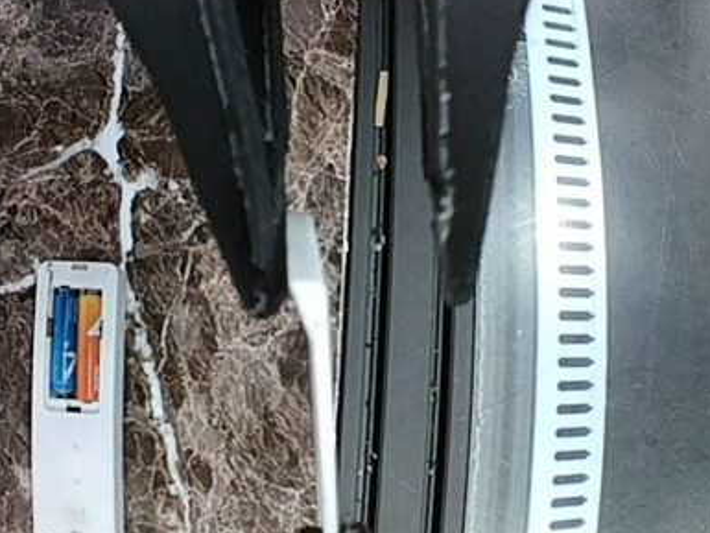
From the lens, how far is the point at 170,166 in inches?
10.69

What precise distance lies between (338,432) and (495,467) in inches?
2.82

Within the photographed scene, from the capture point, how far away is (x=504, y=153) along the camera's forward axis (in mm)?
294

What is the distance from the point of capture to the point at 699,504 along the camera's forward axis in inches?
11.06

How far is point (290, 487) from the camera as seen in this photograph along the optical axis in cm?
25.8

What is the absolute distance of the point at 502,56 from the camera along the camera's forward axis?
6.4 centimetres

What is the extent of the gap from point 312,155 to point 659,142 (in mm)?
185

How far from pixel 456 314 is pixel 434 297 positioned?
0.041ft

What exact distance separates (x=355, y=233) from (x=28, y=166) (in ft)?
0.504

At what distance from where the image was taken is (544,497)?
0.270 metres

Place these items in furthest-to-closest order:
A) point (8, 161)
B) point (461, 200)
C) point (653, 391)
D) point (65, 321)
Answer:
point (653, 391), point (8, 161), point (65, 321), point (461, 200)

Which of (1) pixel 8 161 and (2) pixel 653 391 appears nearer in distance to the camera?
(1) pixel 8 161

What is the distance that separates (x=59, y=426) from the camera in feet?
0.746

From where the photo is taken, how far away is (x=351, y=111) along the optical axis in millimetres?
288

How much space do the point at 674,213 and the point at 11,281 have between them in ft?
1.065

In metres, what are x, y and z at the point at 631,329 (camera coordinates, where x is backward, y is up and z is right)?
(-0.289, -0.032, 0.135)

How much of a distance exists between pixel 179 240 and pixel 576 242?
18.4 centimetres

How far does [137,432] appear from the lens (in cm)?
25.2

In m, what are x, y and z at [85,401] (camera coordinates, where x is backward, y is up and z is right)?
(-0.233, -0.055, -0.106)

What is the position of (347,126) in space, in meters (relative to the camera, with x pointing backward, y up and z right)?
(-0.287, 0.064, -0.003)

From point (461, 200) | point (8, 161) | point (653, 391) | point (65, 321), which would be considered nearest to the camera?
point (461, 200)

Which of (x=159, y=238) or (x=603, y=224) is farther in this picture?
(x=603, y=224)
